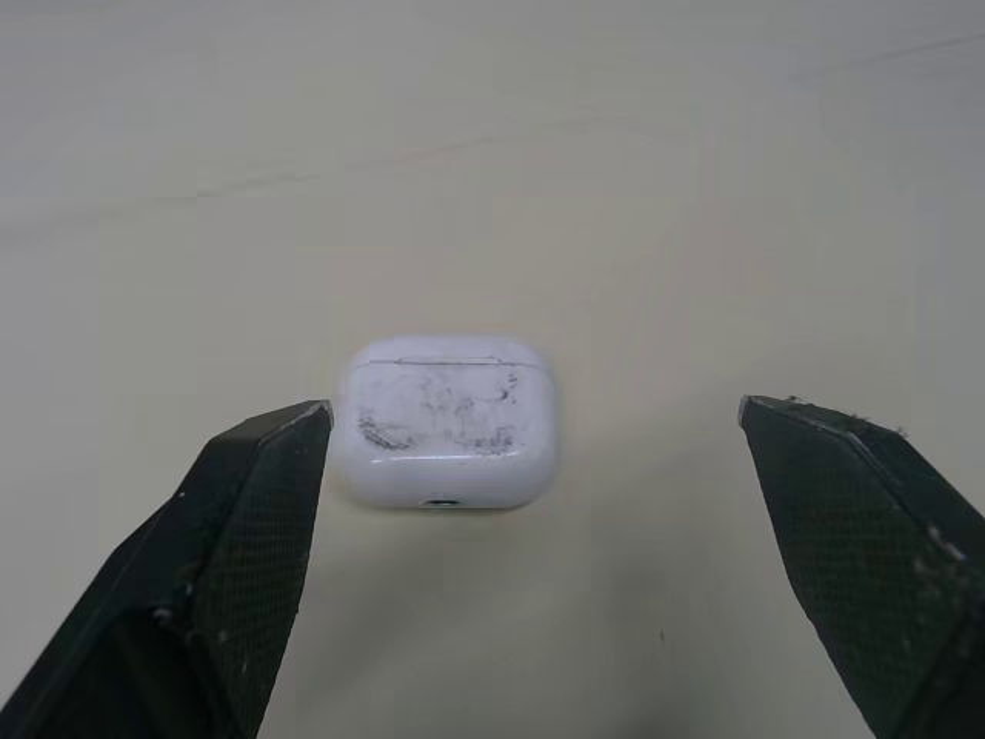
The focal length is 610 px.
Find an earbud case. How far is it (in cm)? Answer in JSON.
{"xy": [445, 419], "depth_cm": 13.5}
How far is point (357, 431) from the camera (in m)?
0.133
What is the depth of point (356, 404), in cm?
13.7
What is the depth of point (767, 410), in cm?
9.3
